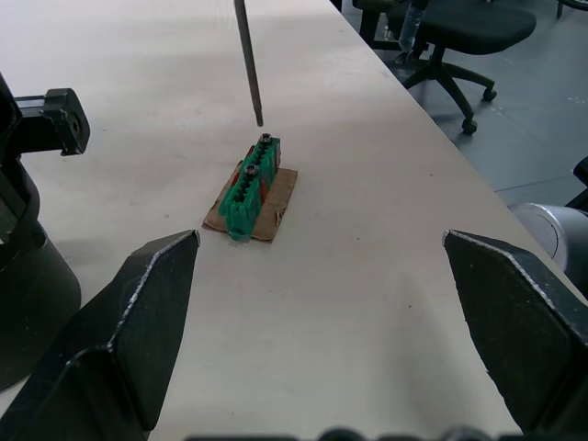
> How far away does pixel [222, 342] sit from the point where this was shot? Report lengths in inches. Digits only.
4.1
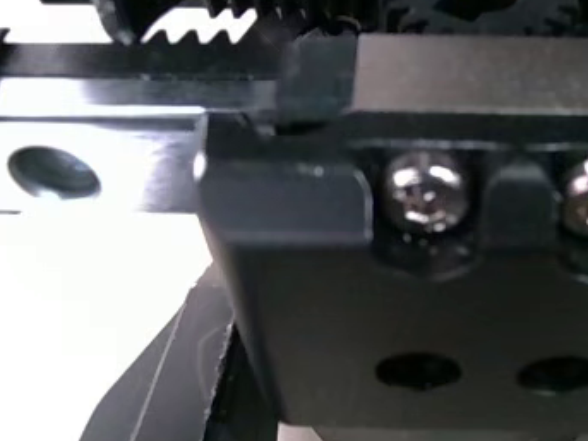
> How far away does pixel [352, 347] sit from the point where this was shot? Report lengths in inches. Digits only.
2.0
